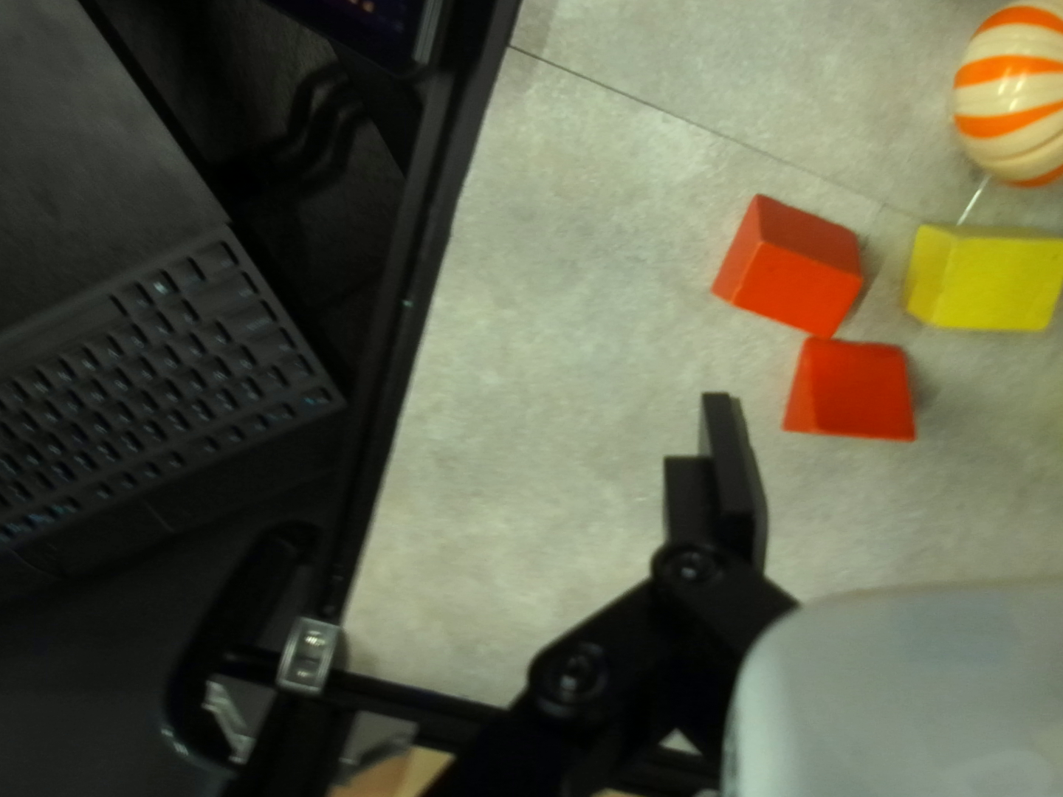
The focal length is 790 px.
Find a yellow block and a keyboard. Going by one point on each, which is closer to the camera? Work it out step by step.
Yellow block: pixel (985, 277), depth ≈ 26.1 cm
Keyboard: pixel (163, 372), depth ≈ 49.5 cm
Depths: 26.1 < 49.5
Answer: yellow block
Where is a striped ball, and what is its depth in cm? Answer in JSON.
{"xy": [1039, 81], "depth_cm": 21.9}
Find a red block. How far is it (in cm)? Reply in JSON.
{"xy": [788, 277], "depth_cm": 26.4}
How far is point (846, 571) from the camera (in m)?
0.371
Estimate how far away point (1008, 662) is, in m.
0.073
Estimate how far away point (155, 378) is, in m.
0.497
